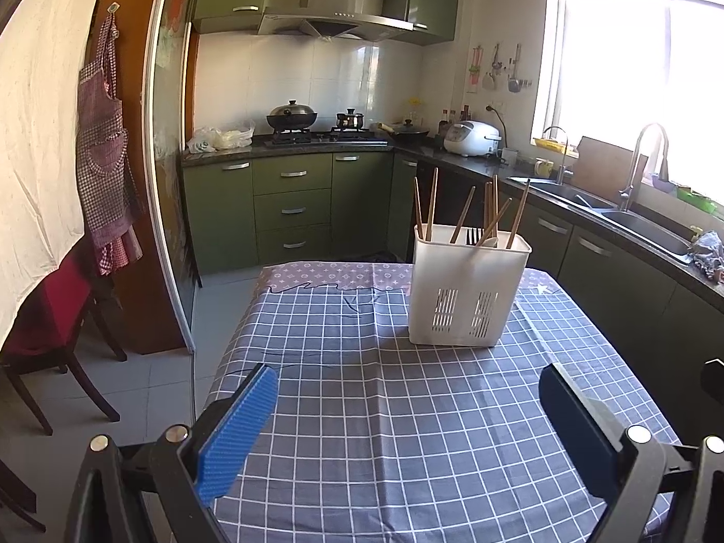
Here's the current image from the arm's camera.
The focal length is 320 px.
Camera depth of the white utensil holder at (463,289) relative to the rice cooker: closer.
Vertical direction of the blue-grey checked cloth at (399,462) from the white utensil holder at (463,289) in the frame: down
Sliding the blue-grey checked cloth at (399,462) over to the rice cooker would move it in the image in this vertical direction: up.
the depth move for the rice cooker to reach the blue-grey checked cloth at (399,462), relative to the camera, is closer
